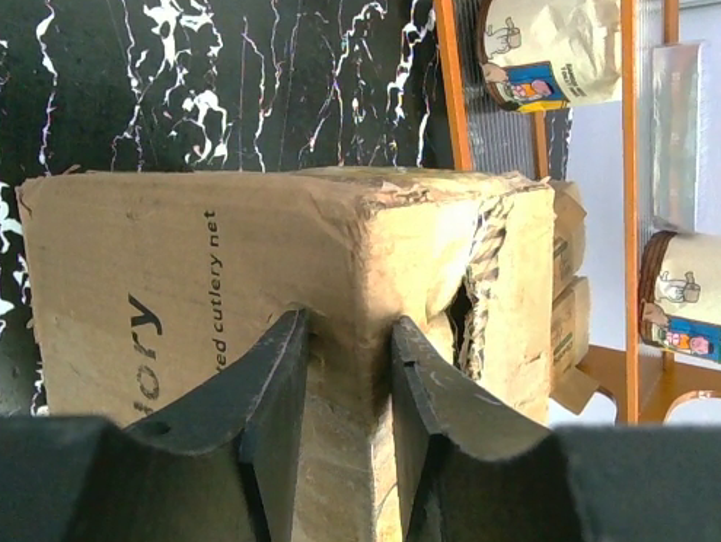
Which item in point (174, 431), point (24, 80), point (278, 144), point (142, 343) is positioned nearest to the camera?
point (174, 431)

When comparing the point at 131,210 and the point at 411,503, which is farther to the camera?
the point at 131,210

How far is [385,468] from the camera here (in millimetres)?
142

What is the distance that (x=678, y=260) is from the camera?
1.690 ft

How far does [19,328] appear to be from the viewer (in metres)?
0.271

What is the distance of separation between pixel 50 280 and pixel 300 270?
165 mm

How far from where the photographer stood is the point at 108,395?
232 mm

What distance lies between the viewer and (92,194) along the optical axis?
206 millimetres

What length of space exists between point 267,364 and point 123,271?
119mm

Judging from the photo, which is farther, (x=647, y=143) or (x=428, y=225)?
(x=647, y=143)

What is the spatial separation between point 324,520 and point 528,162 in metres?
0.572

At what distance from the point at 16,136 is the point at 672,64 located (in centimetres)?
50.0

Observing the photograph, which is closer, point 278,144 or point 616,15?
point 278,144

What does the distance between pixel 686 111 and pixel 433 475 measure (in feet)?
1.734

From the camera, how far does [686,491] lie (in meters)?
0.032

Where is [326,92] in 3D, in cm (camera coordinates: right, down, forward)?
(-2.5, -13.0, 40.9)

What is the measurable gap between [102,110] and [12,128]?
0.045 metres

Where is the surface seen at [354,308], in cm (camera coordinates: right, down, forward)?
(-0.1, 0.8, 13.0)

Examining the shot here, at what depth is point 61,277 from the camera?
23.9 cm

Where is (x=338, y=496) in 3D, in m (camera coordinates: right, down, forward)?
(-0.006, 0.058, 0.148)

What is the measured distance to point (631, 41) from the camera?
16.81 inches

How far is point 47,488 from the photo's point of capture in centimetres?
3.2

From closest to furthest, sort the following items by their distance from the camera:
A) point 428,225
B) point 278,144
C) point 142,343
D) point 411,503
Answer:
point 411,503 < point 428,225 < point 142,343 < point 278,144
